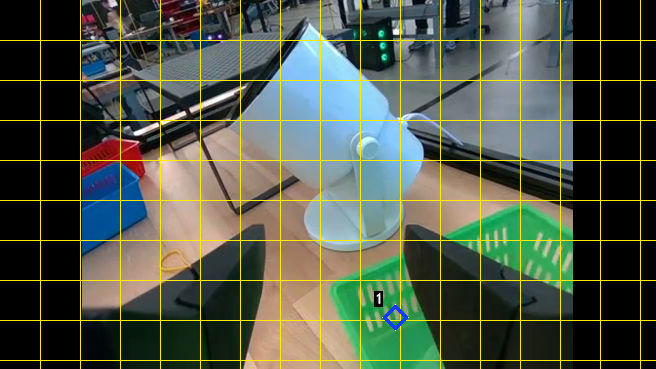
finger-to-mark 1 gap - 155 mm
